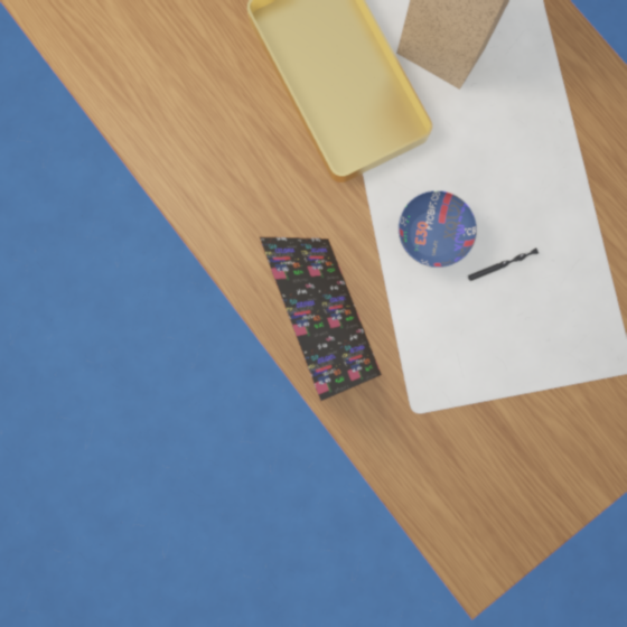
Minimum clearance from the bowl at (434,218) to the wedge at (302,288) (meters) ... 0.07
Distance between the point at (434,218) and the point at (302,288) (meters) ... 0.18
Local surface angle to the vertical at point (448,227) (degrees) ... 88
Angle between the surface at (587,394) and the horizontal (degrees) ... 0
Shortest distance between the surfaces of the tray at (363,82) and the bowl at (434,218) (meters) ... 0.05
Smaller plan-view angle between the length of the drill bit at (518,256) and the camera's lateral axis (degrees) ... 22
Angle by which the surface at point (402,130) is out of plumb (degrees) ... 90
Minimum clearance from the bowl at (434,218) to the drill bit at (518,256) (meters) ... 0.02
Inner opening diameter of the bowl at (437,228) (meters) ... 0.08
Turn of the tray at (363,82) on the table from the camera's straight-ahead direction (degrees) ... 27
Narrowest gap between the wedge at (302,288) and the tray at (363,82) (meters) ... 0.06
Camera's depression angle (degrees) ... 83
